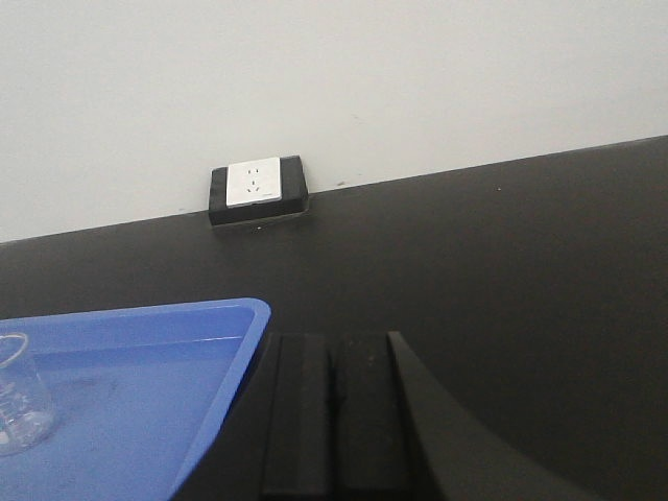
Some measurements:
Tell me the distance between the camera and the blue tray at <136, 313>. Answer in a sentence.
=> I'd estimate 488 millimeters.
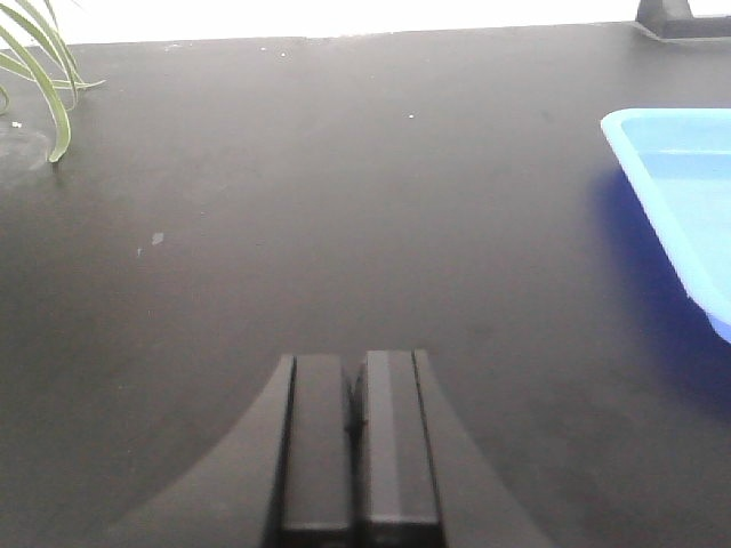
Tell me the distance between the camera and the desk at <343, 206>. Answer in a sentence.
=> I'd estimate 420 millimeters.
